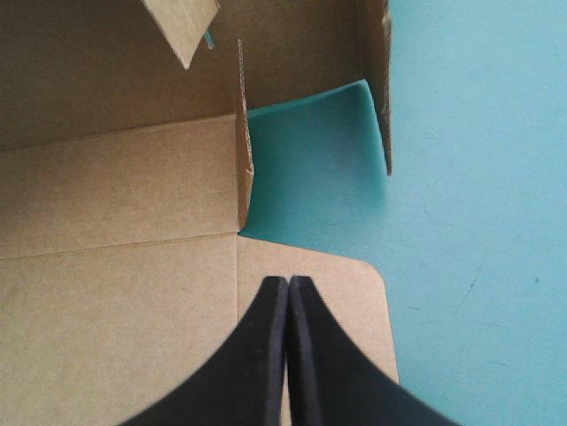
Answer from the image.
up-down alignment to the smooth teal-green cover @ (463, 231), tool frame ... Down 2.1 in.
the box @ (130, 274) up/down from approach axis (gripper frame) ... Down 3.7 in.
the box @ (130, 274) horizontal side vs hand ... Left.
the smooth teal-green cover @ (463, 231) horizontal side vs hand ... Right.
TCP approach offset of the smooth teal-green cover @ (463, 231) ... 6.2 in.
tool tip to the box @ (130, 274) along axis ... 6.8 in.
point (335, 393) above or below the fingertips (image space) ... Below.
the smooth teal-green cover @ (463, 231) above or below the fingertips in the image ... Above.
